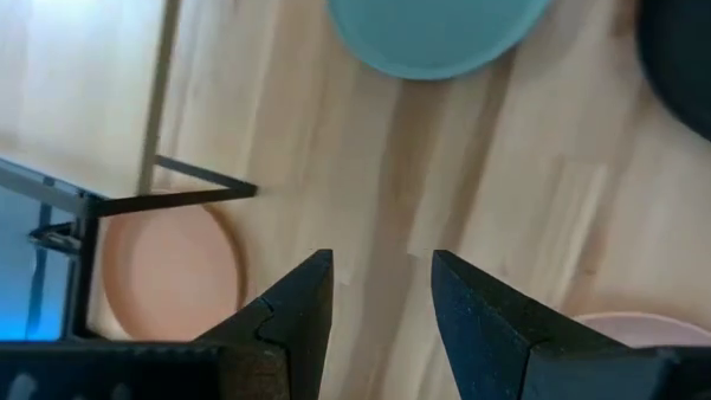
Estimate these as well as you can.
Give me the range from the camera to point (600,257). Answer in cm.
About 29.8 cm.
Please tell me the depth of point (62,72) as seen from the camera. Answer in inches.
Looks like 10.2 in.
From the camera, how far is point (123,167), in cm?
Depth: 24.9 cm.
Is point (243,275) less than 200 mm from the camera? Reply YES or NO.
NO
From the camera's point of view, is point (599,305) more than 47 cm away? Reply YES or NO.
NO
